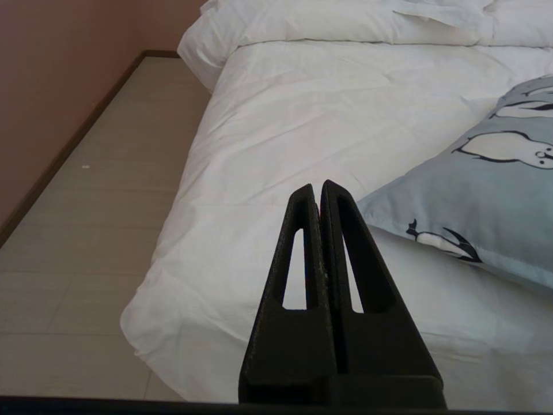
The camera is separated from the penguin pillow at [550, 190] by 34.7 cm.
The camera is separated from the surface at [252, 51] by 96.9 cm.
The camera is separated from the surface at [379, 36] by 105.6 cm.
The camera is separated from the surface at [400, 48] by 105.1 cm.
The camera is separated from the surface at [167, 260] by 44.8 cm.
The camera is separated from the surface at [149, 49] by 244.5 cm.
